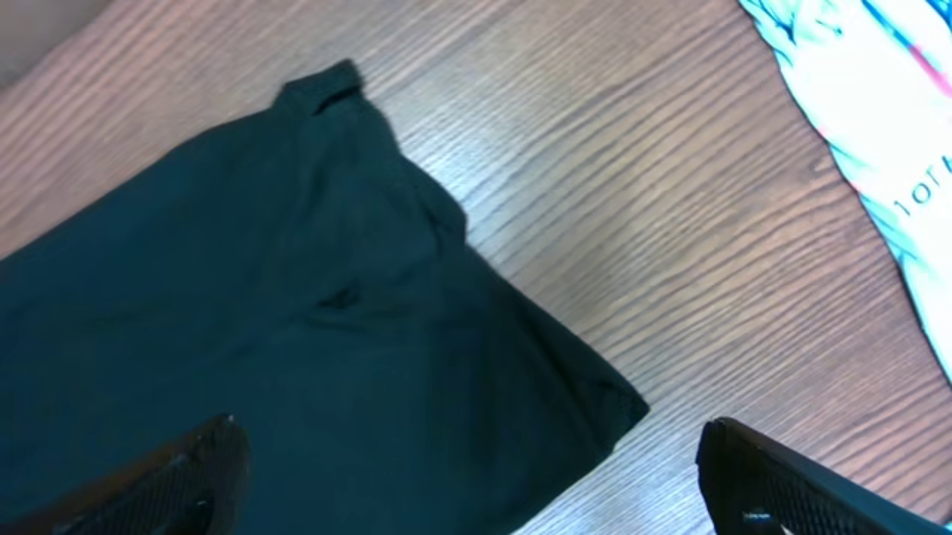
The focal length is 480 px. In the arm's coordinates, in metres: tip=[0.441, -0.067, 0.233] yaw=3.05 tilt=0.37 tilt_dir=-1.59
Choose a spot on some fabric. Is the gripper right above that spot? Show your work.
Fabric: pixel (265, 289)
Spot straight below the gripper: (483, 294)
Offset right in the picture ≈ -0.153 m
Offset up in the picture ≈ 0.002 m
Picture right, in the arm's axes = (cos(yaw), sin(yaw)) = (cos(3.05), sin(3.05)) = (-0.996, 0.091)
Picture up, in the arm's axes = (-sin(yaw), cos(yaw)) = (-0.091, -0.996)
Move = offset right * picture right + offset up * picture up = -0.153 * (-0.996, 0.091) + 0.002 * (-0.091, -0.996) = (0.152, -0.016) m
New position = tip + move = (0.441, -0.067) + (0.152, -0.016) = (0.593, -0.083) m
Length of the move = sqrt(0.152^2 + (-0.016)^2) = 0.153 m
Lined up (within 0.02 m)? 0.153 >= 0.02, so no
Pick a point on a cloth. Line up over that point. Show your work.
Cloth: pixel (864, 49)
Spot straight below the gripper: (483, 294)
Offset right in the picture ≈ 0.237 m
Offset up in the picture ≈ 0.157 m
Picture right, in the arm's axes = (cos(yaw), sin(yaw)) = (cos(3.05), sin(3.05)) = (-0.996, 0.091)
Picture up, in the arm's axes = (-sin(yaw), cos(yaw)) = (-0.091, -0.996)
Move = offset right * picture right + offset up * picture up = 0.237 * (-0.996, 0.091) + 0.157 * (-0.091, -0.996) = (-0.250, -0.135) m
New position = tip + move = (0.441, -0.067) + (-0.250, -0.135) = (0.191, -0.202) m
Length of the move = sqrt((-0.250)^2 + (-0.135)^2) = 0.284 m
Lined up before moving (within 0.02 m)? 0.284 >= 0.02, so no
